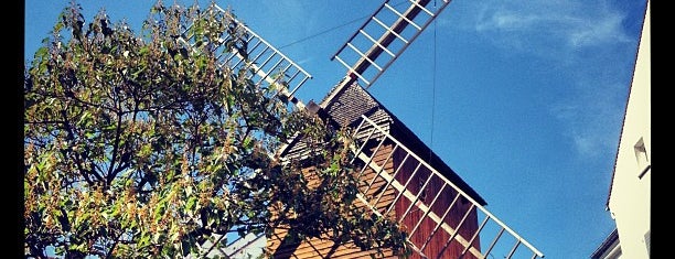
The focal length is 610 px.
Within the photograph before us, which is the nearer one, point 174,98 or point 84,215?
point 84,215

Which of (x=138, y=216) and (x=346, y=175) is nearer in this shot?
(x=138, y=216)

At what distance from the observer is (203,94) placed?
10469 mm

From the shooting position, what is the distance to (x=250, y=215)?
33.9 feet

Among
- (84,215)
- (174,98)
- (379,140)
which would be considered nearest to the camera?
(84,215)

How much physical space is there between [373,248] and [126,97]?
534cm

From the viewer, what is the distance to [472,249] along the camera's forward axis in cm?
1416

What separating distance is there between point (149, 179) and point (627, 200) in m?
12.3

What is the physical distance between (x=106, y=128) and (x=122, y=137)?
307 millimetres

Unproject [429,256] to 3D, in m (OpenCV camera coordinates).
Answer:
(2.43, 3.35, 16.22)

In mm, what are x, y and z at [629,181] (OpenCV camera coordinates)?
(7527, 1337, 15828)

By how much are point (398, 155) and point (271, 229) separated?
21.2ft

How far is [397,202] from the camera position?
15.8 metres

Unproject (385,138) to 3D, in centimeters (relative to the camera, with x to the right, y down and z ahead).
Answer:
(128, 24, 1638)

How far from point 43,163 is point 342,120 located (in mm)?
9350

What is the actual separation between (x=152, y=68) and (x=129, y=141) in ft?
4.39

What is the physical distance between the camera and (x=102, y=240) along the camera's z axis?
946 cm

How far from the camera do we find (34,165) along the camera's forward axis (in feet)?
29.6

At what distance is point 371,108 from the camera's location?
17.0 m

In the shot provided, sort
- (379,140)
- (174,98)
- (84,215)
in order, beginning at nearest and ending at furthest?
(84,215), (174,98), (379,140)

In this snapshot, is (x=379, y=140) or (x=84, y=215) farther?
(x=379, y=140)

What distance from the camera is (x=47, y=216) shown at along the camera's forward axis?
29.7ft

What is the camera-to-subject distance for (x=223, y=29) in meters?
11.0
